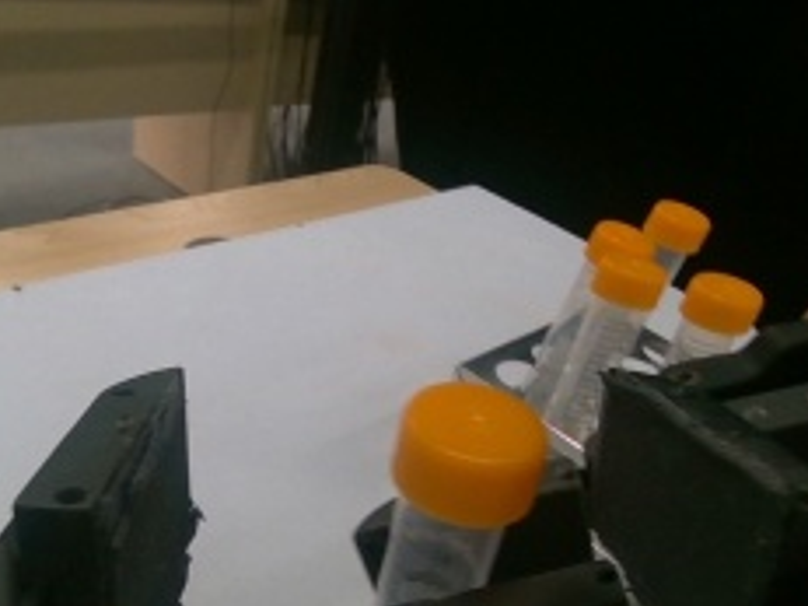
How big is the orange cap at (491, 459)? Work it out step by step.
True size ≈ 2.0 cm
Endpoints: (402, 439), (541, 471)
Size in pixels = sqrt((541 - 402)^2 + (471 - 439)^2) = 143 px
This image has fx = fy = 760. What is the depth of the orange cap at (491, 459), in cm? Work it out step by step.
Depth = focal length * true size / size in pixels = 760 * 2.0 / 143 = 10.6 cm
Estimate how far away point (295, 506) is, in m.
0.308
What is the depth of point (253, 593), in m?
0.270
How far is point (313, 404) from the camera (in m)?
0.363
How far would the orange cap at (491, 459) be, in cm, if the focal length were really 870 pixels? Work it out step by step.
Depth = focal length * true size / size in pixels = 870 * 2.0 / 143 = 12.2 cm
